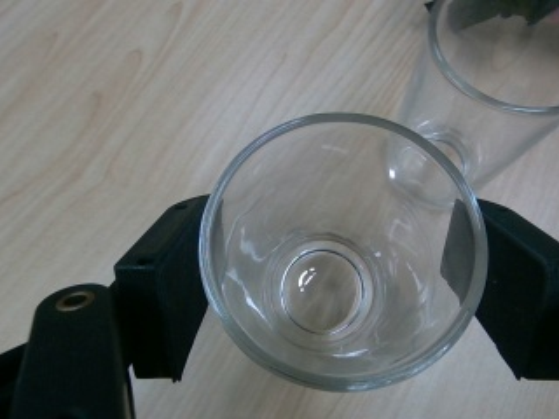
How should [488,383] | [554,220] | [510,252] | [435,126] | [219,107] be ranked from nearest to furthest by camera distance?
[510,252] < [435,126] < [488,383] < [554,220] < [219,107]

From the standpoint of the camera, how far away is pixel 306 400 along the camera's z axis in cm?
19.2

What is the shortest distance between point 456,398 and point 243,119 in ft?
0.66

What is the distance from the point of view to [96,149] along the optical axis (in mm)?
250

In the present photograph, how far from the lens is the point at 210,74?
0.26 m

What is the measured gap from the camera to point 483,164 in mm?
161

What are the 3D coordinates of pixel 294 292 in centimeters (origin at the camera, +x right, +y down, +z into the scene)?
(0.7, 3.9, 18.0)

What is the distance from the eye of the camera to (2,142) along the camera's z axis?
257 mm

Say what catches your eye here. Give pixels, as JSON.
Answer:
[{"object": "short glass", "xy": [343, 254]}]

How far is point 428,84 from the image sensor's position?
13.7 centimetres

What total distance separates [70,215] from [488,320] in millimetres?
231

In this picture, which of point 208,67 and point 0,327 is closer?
point 0,327

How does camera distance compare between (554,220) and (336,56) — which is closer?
(554,220)

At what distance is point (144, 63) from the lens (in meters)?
0.27

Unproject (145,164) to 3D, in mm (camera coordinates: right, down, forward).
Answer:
(-84, -28, 243)

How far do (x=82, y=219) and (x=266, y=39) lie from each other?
17.1 centimetres

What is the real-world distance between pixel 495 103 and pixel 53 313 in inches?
5.16

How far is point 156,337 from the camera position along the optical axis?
0.243 ft
